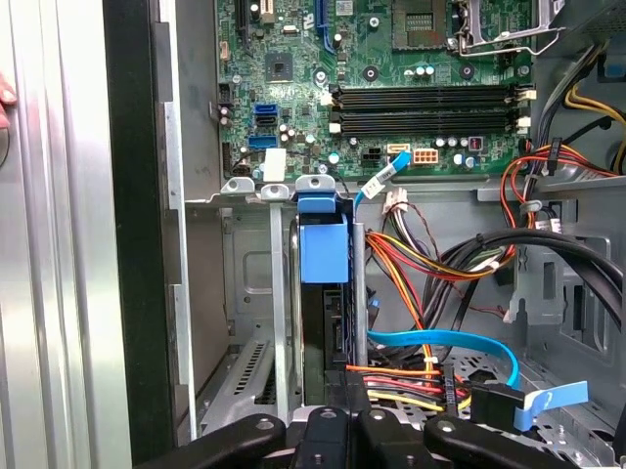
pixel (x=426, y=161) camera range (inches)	11.8
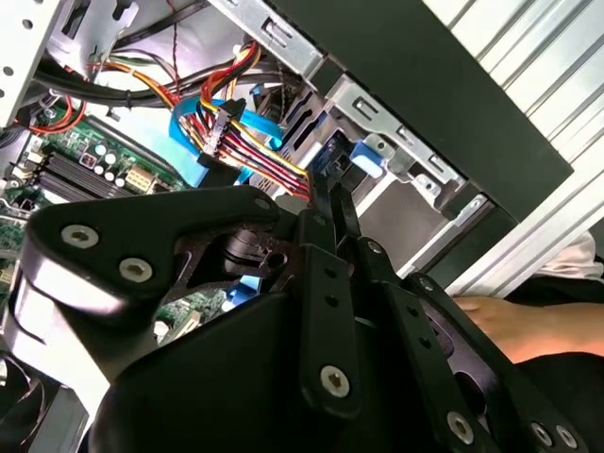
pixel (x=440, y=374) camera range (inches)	3.1
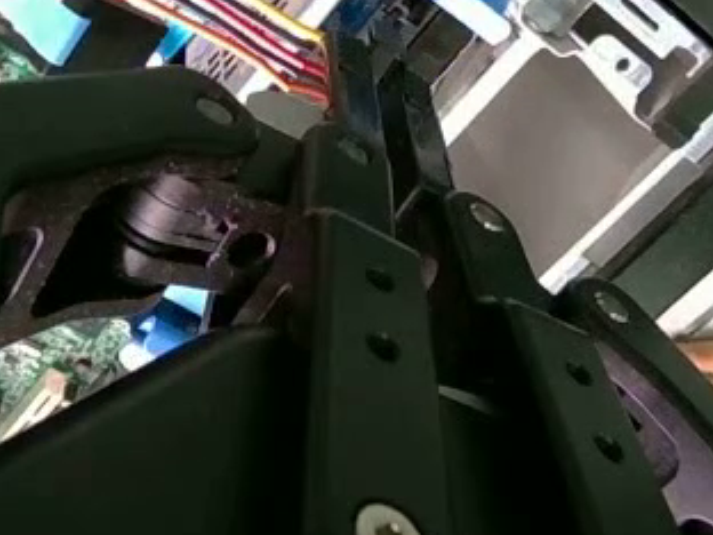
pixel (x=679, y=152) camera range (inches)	7.7
